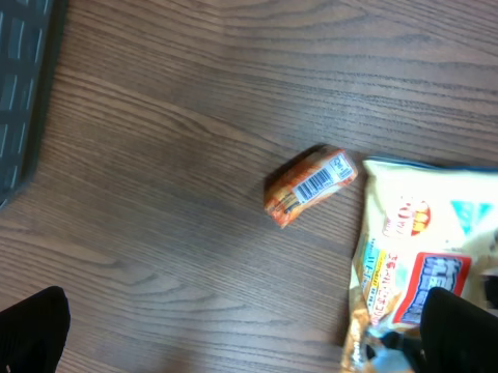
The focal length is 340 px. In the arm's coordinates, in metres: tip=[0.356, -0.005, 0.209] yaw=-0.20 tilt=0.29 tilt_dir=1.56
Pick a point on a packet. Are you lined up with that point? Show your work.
Packet: at (324, 172)
Spot straight below the gripper: (251, 182)
Offset right in the image ≈ 0.055 m
Offset up in the image ≈ 0.017 m
Image right, in the arm's axes = (cos(yaw), sin(yaw)) = (cos(-0.20), sin(-0.20)) = (0.980, -0.199)
Image up, in the arm's axes = (-sin(yaw), cos(yaw)) = (0.199, 0.980)
Move = offset right * image right + offset up * image up = 0.055 * (0.980, -0.199) + 0.017 * (0.199, 0.980) = (0.057, 0.006) m
Target = tip + move = (0.356, -0.005) + (0.057, 0.006) = (0.413, 0.001) m
Length of the move = sqrt(0.057^2 + 0.006^2) = 0.057 m
Lined up (within 0.02 m)? 0.057 >= 0.02, so no
